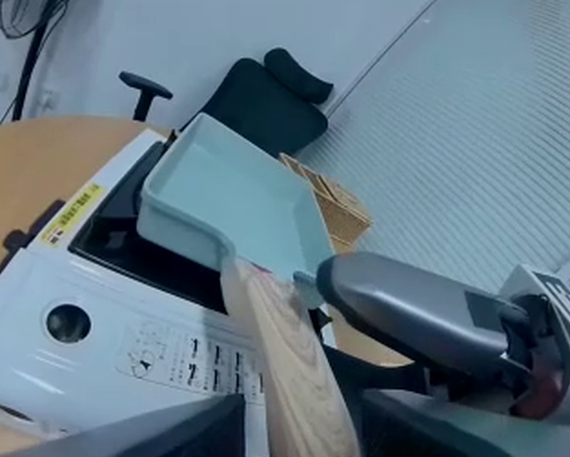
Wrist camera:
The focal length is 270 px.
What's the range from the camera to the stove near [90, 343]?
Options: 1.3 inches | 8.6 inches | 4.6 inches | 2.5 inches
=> 4.6 inches
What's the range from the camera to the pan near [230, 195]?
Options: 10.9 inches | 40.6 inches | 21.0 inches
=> 10.9 inches
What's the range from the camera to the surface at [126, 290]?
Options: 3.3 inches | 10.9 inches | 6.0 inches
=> 6.0 inches
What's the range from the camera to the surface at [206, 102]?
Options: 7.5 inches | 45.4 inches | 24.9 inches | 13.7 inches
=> 45.4 inches
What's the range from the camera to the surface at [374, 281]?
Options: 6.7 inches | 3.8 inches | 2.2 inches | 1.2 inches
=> 3.8 inches
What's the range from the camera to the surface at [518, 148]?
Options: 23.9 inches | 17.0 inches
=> 23.9 inches
